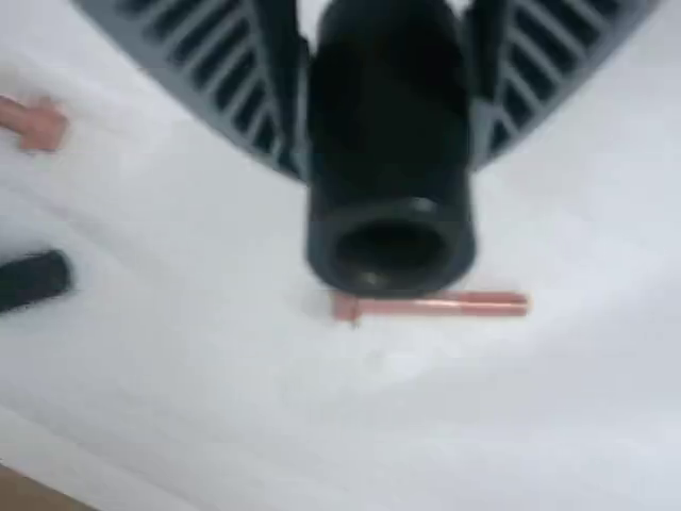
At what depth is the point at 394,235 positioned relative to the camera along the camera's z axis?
0.125 meters

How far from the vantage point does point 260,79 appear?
10.3 cm

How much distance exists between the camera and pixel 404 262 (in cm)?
12.5

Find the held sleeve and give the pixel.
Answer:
(388,160)
